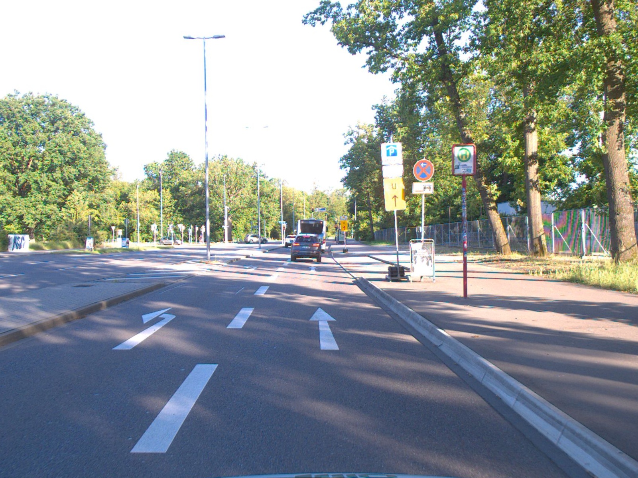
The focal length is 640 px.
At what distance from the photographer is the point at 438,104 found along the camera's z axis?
28462 millimetres

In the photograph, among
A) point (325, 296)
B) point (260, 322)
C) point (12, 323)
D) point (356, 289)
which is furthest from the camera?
point (356, 289)

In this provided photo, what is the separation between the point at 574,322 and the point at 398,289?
630 centimetres

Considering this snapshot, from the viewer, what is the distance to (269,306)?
13.2m

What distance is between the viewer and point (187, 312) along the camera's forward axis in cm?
1215

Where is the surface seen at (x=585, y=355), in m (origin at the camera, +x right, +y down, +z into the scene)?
(2.86, 1.20, 6.96)

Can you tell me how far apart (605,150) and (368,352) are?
1261 centimetres

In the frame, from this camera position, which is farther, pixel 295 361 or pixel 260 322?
pixel 260 322

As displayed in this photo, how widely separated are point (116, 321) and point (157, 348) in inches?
117

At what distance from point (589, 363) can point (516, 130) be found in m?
21.0

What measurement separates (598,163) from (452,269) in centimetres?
637

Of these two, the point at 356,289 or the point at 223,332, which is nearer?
the point at 223,332

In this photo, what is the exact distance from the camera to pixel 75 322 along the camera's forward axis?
1077 cm

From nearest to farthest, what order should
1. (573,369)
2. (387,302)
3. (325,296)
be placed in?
(573,369), (387,302), (325,296)

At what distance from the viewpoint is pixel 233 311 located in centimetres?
1250

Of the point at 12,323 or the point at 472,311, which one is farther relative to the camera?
the point at 472,311

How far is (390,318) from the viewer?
11.6m

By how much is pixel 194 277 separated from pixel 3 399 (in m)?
16.7

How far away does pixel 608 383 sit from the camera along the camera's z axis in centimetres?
571

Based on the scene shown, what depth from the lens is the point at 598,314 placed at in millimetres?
9883

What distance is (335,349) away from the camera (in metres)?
8.32

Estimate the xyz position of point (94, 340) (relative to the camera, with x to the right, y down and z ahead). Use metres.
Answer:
(-3.09, 1.33, 8.83)

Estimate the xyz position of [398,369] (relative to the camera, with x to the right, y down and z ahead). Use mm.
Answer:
(901, 1397, 7271)
